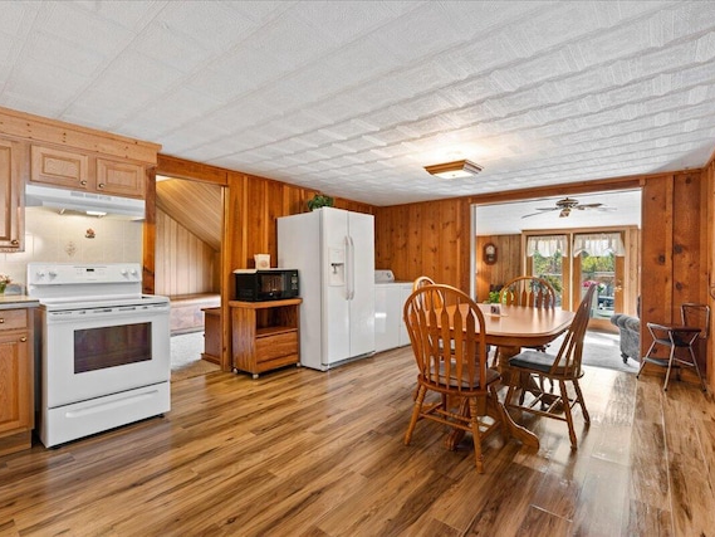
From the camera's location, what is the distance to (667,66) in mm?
1947

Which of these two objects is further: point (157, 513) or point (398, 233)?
point (398, 233)

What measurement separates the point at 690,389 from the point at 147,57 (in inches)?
198

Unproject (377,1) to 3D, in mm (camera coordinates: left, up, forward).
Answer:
(-77, 1048, 1484)

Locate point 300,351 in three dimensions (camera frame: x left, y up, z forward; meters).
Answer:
(0.66, -0.96, 4.33)

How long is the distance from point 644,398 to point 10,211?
522cm

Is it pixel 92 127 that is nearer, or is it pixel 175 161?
pixel 92 127

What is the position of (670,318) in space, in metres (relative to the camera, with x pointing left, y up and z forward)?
(-3.37, -0.54, 4.15)

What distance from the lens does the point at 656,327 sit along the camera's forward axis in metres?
3.80

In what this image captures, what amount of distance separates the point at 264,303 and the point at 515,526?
2922 mm

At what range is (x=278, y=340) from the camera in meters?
4.10

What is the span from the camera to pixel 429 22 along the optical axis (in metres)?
1.60

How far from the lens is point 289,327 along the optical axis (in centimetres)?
438

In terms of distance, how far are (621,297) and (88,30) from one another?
30.2 ft

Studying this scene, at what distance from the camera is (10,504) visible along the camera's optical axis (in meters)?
1.79

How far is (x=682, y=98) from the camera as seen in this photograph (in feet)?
7.63

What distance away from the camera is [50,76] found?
6.74ft

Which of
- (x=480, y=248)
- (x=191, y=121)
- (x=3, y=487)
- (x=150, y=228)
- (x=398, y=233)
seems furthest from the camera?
(x=480, y=248)

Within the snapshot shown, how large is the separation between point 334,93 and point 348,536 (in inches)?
90.7

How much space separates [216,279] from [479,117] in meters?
6.69

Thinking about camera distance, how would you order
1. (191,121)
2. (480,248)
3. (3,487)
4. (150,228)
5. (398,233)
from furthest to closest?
(480,248)
(398,233)
(150,228)
(191,121)
(3,487)

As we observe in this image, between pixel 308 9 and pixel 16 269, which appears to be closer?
pixel 308 9

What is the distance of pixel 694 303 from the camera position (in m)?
3.96
